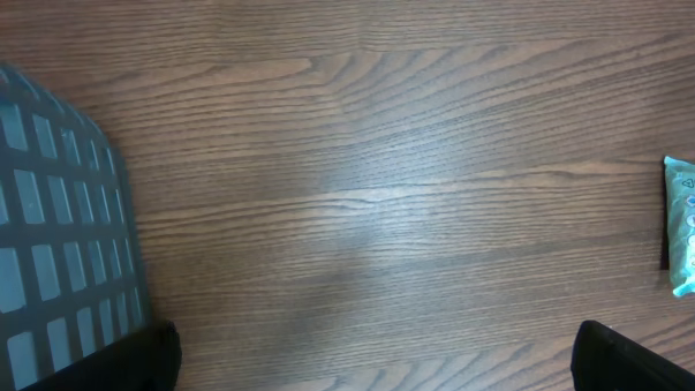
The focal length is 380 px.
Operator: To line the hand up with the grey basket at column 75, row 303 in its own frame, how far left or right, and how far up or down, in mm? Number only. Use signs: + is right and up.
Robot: (-156, -60)
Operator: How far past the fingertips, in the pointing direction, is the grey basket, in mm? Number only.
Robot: 83
